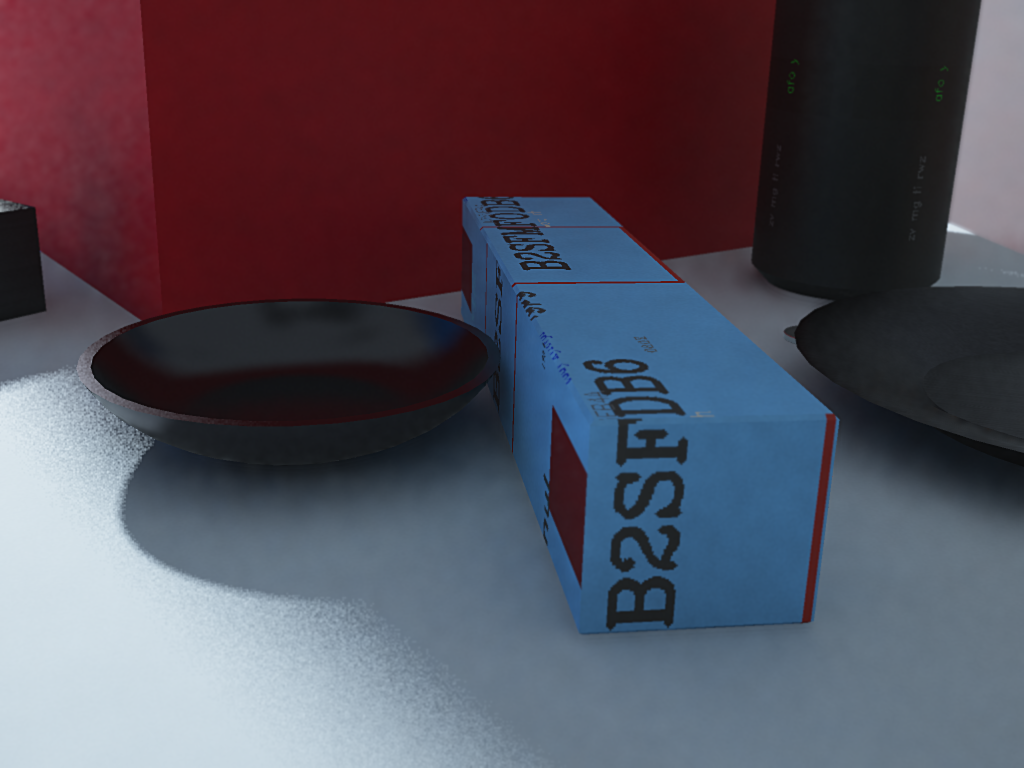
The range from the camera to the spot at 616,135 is 435 mm.
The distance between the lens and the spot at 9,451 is 267 mm.
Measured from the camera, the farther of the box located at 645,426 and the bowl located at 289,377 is the bowl.
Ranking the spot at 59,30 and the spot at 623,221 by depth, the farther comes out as the spot at 623,221.
